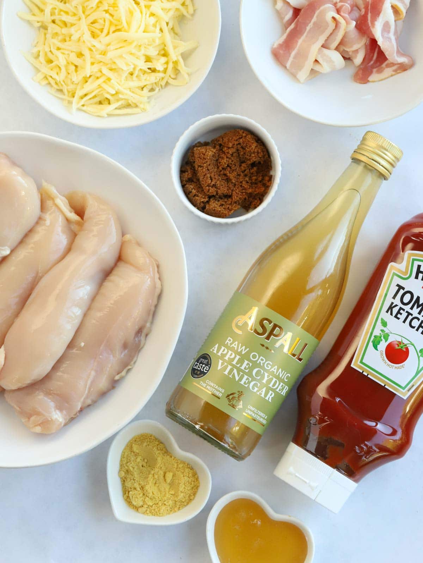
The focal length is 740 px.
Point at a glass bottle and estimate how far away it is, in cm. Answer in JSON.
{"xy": [279, 313], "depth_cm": 54.5}
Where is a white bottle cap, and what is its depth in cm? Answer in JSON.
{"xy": [314, 478], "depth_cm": 54.5}
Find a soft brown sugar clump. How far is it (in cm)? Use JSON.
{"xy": [227, 174], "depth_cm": 58.3}
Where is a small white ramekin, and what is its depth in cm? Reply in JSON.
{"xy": [209, 134], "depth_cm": 60.5}
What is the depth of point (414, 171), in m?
0.619
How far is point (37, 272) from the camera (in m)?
0.528
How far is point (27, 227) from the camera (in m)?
0.525
